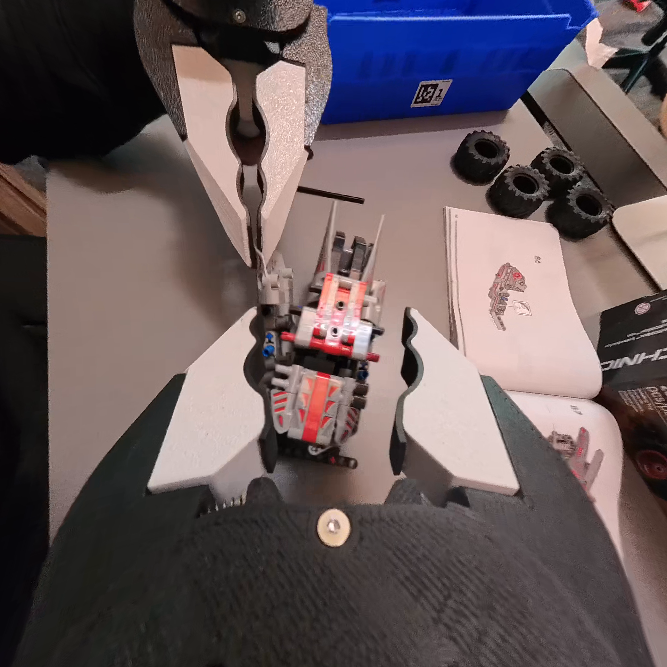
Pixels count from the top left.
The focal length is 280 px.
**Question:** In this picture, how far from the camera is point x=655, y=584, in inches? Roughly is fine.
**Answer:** Maybe 8 in.

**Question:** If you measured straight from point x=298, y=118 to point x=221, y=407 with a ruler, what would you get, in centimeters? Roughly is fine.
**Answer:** 15 cm or so.

